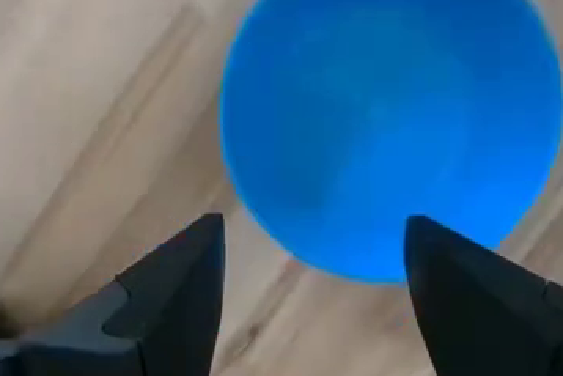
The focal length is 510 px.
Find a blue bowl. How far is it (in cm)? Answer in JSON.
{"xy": [393, 93], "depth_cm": 21.9}
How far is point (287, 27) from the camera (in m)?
0.190
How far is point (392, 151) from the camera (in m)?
0.223
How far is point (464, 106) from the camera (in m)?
0.210
